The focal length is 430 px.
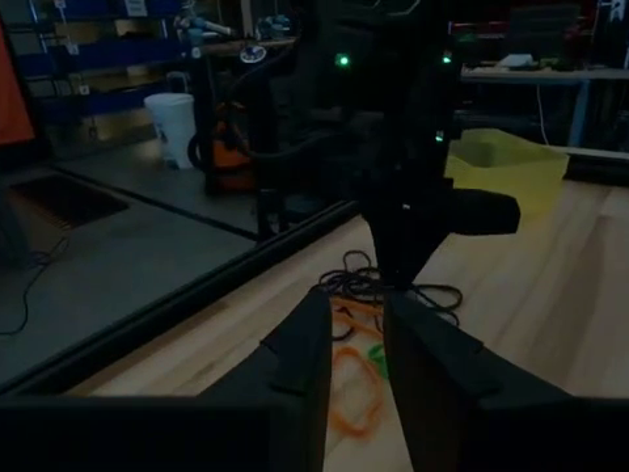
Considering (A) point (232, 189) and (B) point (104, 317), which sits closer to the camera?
(B) point (104, 317)

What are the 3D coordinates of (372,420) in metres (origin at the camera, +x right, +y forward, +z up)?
(0.036, 0.258, -0.113)

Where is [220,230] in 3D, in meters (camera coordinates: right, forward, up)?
(-0.554, 2.532, 0.034)

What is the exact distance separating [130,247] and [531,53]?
261.0cm

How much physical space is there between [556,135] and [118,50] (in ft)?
12.701

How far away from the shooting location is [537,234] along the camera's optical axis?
459 mm

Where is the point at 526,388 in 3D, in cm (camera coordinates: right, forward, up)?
(3.0, 5.9, -2.2)

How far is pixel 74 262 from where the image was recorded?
2.296 m

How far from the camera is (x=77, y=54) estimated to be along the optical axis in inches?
155.40

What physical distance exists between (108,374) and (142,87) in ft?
14.973

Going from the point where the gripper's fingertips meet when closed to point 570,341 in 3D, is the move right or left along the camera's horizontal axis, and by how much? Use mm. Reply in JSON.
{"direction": "right", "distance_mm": 176}

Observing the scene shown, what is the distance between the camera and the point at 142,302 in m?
1.899

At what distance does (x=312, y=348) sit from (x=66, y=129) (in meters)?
4.729

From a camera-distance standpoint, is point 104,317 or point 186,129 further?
point 186,129

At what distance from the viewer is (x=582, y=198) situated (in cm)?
53.8

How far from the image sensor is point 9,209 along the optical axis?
2276 mm

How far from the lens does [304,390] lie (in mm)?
60

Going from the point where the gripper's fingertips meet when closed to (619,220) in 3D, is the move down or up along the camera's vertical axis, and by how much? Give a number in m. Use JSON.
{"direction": "up", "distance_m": 0.037}

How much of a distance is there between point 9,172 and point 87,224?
177.2cm

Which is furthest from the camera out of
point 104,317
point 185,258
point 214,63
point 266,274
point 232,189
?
point 214,63

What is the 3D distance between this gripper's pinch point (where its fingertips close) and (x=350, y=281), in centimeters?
29.5

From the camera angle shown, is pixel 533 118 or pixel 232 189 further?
pixel 232 189

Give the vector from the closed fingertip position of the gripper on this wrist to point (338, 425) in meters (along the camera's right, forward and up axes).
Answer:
(0.002, 0.147, -0.095)

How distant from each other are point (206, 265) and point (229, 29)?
2.364 meters

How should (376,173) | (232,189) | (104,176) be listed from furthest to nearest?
(104,176) → (232,189) → (376,173)

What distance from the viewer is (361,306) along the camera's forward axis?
14.34 inches

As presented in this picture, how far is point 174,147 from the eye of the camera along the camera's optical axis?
3.646 meters
